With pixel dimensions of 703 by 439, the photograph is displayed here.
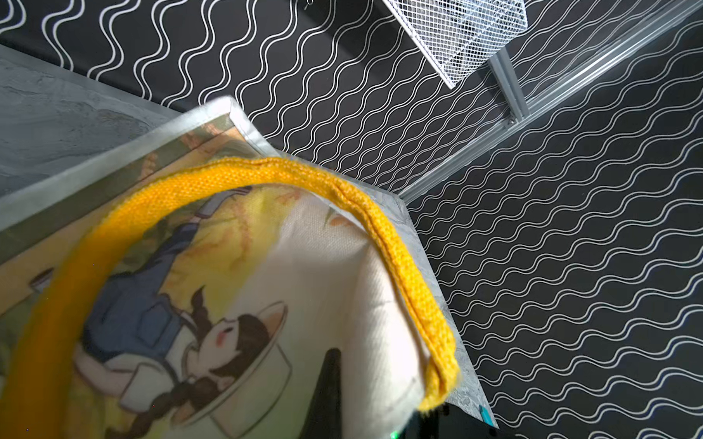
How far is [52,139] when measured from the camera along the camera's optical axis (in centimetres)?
25.3

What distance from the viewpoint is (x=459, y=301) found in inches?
29.73

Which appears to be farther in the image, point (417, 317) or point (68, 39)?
point (68, 39)

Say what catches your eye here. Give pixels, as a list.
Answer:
- yellow handle (383,231)

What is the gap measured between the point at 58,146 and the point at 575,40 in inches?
35.47

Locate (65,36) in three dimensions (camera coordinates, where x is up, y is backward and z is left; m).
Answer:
(0.199, -0.288, 0.332)

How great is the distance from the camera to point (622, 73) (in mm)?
602

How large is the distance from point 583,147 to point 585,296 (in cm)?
32.6

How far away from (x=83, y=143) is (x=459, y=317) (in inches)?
32.64

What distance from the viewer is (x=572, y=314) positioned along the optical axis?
0.60 metres

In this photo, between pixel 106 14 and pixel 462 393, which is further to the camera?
pixel 462 393

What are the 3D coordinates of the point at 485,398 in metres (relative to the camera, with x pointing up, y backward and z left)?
(-0.401, -0.643, -0.321)

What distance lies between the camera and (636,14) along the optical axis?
1.834ft

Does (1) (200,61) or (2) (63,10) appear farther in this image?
(1) (200,61)

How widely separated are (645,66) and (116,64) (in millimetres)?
1005

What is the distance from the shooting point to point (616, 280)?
0.56 meters

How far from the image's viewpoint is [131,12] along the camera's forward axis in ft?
0.96

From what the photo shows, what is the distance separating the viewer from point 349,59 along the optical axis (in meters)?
0.43
